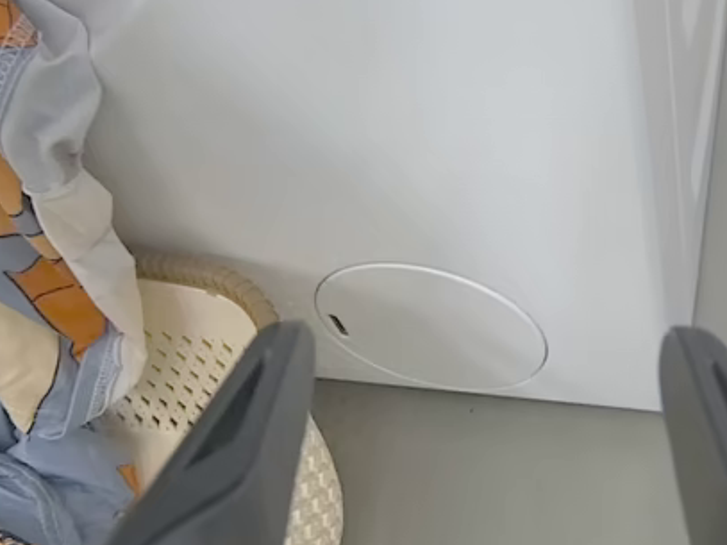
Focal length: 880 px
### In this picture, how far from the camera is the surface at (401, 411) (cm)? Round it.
around 47 centimeters

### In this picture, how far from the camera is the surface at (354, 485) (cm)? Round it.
around 46 centimeters

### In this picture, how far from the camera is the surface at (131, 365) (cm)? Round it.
around 44 centimeters

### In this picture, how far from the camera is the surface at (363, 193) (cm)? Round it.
around 32 centimeters

